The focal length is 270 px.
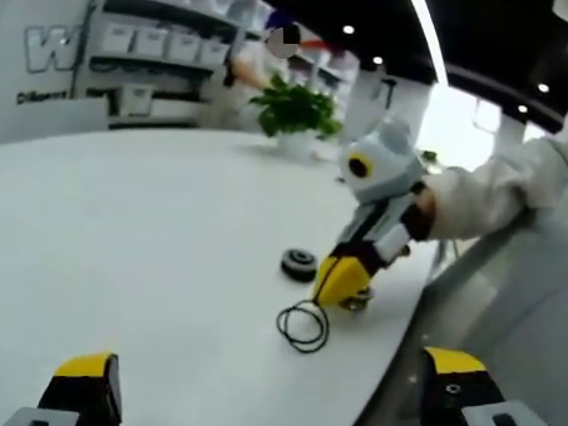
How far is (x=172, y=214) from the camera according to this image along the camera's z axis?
1.187ft

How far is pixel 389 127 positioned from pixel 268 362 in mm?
234

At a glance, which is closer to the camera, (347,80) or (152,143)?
(152,143)

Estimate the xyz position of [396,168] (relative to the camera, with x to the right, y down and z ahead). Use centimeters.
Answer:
(10.6, -4.3, 23.1)

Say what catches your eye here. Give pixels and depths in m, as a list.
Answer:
- wheel (297, 264): 0.286 m

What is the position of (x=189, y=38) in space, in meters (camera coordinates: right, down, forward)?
(-0.789, -1.568, 1.867)

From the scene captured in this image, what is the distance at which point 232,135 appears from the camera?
1.314 m

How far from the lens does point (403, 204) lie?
0.232 m

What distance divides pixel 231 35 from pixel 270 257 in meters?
2.981

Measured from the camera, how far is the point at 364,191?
0.896 ft

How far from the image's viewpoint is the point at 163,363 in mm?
151

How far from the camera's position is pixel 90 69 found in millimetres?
1706

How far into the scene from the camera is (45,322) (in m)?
0.134

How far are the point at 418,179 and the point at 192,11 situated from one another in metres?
2.527

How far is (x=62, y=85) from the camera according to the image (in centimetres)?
155.2

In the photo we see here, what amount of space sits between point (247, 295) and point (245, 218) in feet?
0.583

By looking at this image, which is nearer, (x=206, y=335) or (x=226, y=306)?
(x=206, y=335)

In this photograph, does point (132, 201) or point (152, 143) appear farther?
point (152, 143)
